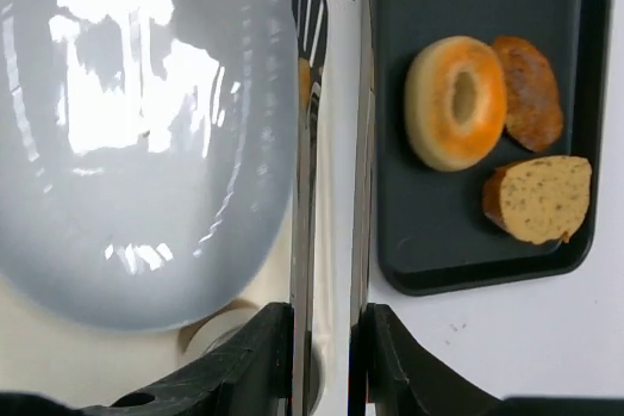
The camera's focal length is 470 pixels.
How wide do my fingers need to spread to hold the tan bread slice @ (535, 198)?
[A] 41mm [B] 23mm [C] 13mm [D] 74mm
D
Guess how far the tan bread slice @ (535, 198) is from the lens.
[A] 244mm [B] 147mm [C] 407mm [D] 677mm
C
